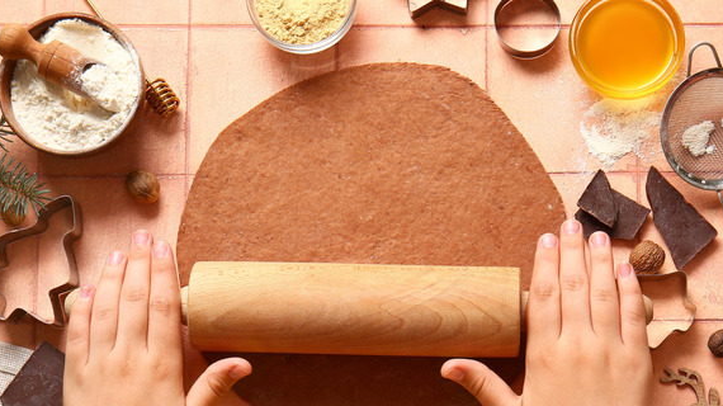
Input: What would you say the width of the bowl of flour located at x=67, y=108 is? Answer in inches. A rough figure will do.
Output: 4in
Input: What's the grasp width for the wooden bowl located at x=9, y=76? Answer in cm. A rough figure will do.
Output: 10cm
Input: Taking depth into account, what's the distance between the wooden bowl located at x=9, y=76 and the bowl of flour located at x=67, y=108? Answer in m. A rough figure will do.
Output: 0.05m
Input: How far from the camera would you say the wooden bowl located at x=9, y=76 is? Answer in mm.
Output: 709mm
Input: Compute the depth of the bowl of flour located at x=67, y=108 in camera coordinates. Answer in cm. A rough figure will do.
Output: 71cm
